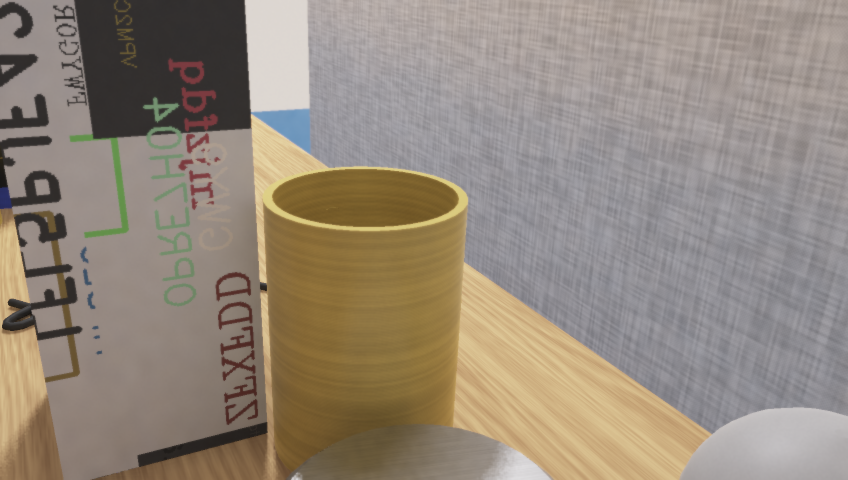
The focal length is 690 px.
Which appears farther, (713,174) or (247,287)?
(713,174)

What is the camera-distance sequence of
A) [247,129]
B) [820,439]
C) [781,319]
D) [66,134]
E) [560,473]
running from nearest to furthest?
[820,439] → [66,134] → [247,129] → [560,473] → [781,319]

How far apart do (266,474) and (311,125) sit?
42.48 inches

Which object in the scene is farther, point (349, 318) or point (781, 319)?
point (781, 319)

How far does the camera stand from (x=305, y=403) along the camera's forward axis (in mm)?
227

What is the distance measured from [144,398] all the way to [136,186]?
74 mm

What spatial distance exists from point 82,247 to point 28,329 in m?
0.151

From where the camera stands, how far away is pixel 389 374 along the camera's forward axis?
219 mm

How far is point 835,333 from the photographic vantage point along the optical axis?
453 millimetres

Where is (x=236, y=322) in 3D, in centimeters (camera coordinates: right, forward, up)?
(-6.5, 24.0, -2.8)

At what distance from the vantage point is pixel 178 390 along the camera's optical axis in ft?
0.782

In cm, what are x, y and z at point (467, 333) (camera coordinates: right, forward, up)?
(2.1, 34.0, -4.6)

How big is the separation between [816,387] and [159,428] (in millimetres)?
427

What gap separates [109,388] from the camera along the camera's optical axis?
227mm

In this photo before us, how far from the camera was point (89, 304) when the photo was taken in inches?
8.43

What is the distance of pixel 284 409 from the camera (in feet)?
0.775

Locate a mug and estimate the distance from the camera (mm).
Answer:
(361, 303), 208 mm

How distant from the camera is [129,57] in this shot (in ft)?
0.642
